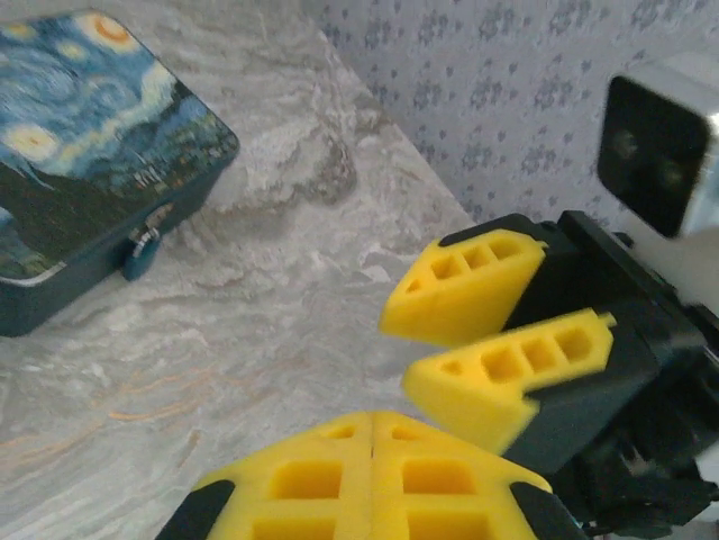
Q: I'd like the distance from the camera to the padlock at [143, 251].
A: roughly 10.9 inches
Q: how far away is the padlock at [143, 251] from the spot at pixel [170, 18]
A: roughly 11.6 inches
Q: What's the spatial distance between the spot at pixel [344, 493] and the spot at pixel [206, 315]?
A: roughly 11.0 inches
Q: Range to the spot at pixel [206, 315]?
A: roughly 12.4 inches
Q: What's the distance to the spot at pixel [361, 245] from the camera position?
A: roughly 17.7 inches
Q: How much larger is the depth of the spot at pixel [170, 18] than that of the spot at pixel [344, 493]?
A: roughly 14.9 inches
